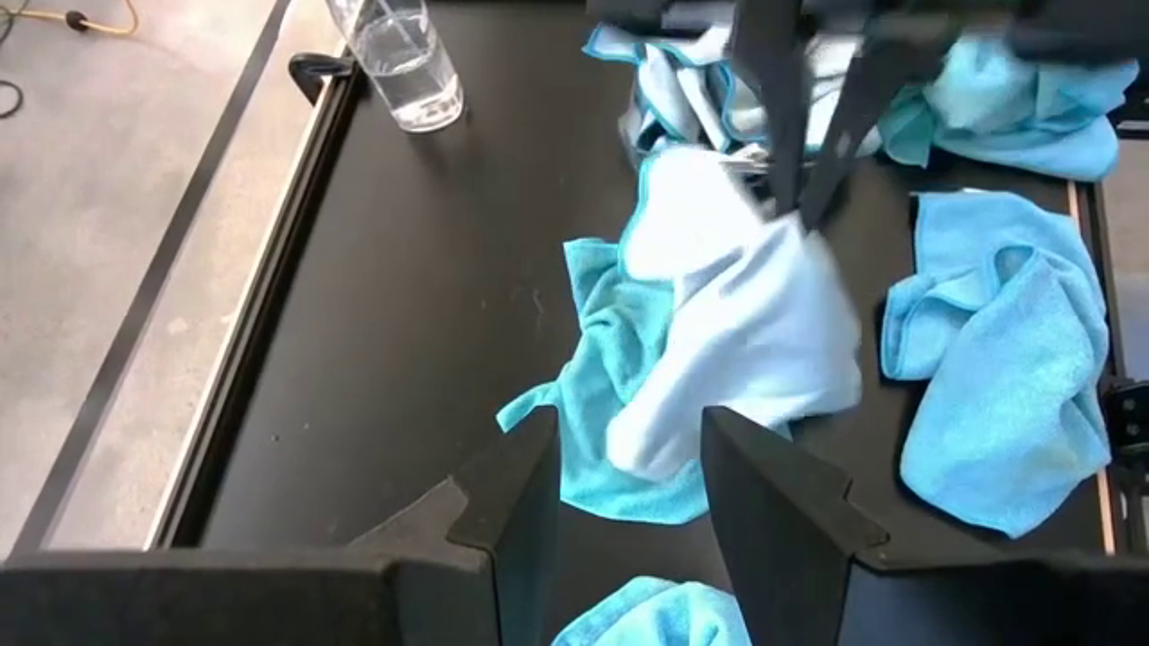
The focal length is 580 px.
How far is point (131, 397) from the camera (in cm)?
155.1
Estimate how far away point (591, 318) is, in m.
0.492
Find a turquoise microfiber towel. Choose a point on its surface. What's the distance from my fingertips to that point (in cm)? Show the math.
Where the fingertips would meet: pixel (633, 431), depth ≈ 11.0 cm
Turquoise microfiber towel: pixel (623, 305), depth ≈ 49.9 cm
Ahead = object depth − fingertip depth = 49.9 − 11.0 = 38.9 cm
Right of the fingertips ≈ 2.8 cm
Down from the fingertips ≈ -3.9 cm
Distance = √(ahead² + right² + down²) = √(38.9² + 2.8² + (-3.9)²) = 39.2 cm
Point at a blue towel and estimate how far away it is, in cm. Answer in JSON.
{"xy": [995, 331], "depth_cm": 42.5}
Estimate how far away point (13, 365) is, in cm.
163.3
